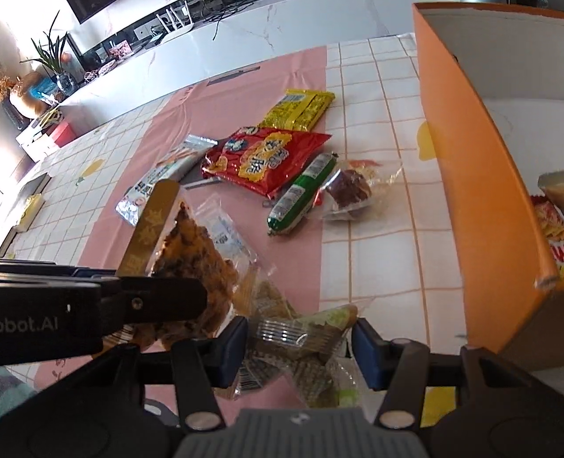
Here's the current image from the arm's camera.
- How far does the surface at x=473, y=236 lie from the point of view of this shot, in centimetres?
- Roughly 16.3 centimetres.
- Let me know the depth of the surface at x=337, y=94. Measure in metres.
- 0.388 metres from the camera.
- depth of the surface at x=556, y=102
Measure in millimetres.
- It's roughly 268 millimetres from the lens.
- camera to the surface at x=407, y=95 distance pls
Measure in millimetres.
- 347 millimetres or so.
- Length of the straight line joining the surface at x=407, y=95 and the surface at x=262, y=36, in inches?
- It's about 58.7 inches.
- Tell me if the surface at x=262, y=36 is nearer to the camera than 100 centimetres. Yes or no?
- no
